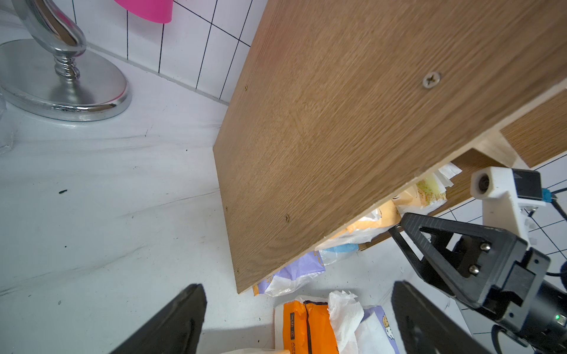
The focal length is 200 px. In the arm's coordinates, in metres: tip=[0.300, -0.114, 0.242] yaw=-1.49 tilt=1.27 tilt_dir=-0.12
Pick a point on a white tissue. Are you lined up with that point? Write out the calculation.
White tissue: pixel (345, 310)
Going straight down, the gripper lands at: (184, 336)
Offset right in the image ≈ 0.178 m
Offset up in the image ≈ 0.028 m
Image right, in the arm's axes = (cos(yaw), sin(yaw)) = (cos(-1.49), sin(-1.49)) = (0.081, -0.997)
Image up, in the arm's axes = (-sin(yaw), cos(yaw)) = (0.997, 0.081)
Move = offset right * image right + offset up * image up = 0.178 * (0.081, -0.997) + 0.028 * (0.997, 0.081) = (0.042, -0.175) m
New position = tip + move = (0.300, -0.114) + (0.042, -0.175) = (0.342, -0.289) m
Distance to move = sqrt(0.042^2 + (-0.175)^2) = 0.180 m
Lined up (within 0.02 m)? 0.180 >= 0.02, so no
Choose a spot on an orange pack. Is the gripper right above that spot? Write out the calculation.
Orange pack: pixel (308, 333)
Going straight down, the gripper lands at: (184, 336)
Offset right in the image ≈ 0.134 m
Offset up in the image ≈ 0.004 m
Image right, in the arm's axes = (cos(yaw), sin(yaw)) = (cos(-1.49), sin(-1.49)) = (0.081, -0.997)
Image up, in the arm's axes = (-sin(yaw), cos(yaw)) = (0.997, 0.081)
Move = offset right * image right + offset up * image up = 0.134 * (0.081, -0.997) + 0.004 * (0.997, 0.081) = (0.015, -0.133) m
New position = tip + move = (0.300, -0.114) + (0.015, -0.133) = (0.315, -0.247) m
Distance to move = sqrt(0.015^2 + (-0.133)^2) = 0.134 m
Lined up (within 0.02 m)? 0.134 >= 0.02, so no
